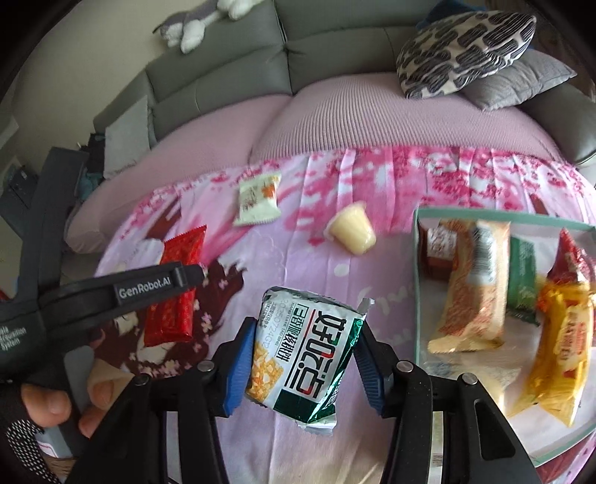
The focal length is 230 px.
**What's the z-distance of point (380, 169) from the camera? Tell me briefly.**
The camera is 27.0 centimeters from point (380, 169).

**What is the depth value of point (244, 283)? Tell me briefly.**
23.4 centimeters from the camera.

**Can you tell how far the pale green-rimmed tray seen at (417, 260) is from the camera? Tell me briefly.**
Close to 16.2 centimeters.

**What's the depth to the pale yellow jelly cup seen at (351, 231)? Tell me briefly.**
Somewhere near 20.1 centimeters.

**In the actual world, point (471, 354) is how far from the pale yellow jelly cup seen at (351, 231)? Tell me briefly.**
Somewhere around 14.3 centimeters.

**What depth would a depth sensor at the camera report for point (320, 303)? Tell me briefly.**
The depth is 10.5 centimeters.

